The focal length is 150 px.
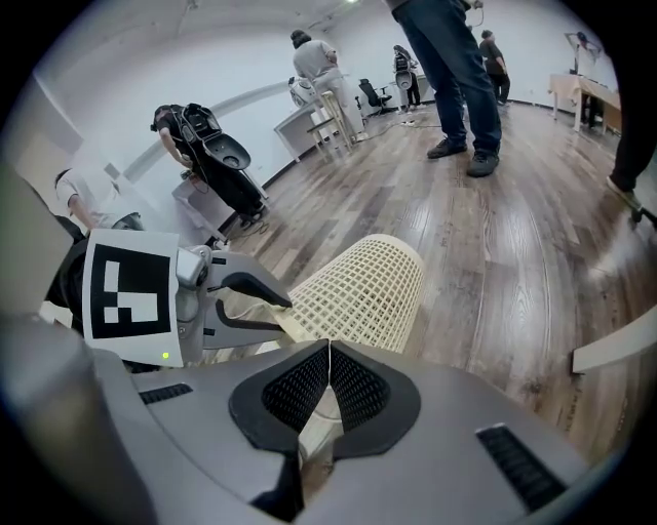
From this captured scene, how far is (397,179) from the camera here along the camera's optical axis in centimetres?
74.1

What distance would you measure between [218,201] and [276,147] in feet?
4.228

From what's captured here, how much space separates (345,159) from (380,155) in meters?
0.415

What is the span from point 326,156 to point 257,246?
61.95 inches

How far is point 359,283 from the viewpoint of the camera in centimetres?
22.0

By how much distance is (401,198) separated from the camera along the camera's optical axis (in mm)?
633

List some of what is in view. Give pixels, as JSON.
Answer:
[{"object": "wastebasket", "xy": [370, 288]}]

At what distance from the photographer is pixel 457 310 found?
0.299 meters

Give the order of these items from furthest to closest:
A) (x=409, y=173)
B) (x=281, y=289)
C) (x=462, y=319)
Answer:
(x=409, y=173), (x=462, y=319), (x=281, y=289)

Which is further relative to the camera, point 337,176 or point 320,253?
point 337,176

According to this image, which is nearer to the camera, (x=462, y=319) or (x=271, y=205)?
(x=462, y=319)

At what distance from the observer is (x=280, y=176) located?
2.231m

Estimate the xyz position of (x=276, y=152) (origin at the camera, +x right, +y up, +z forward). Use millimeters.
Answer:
(-903, 1778, 2093)

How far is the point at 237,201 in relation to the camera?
123.4 centimetres

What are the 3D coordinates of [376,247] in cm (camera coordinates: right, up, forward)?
(7.9, 2.7, 27.4)

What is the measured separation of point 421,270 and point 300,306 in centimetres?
23.1

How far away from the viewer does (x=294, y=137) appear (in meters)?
2.211

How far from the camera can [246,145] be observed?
67.78 inches
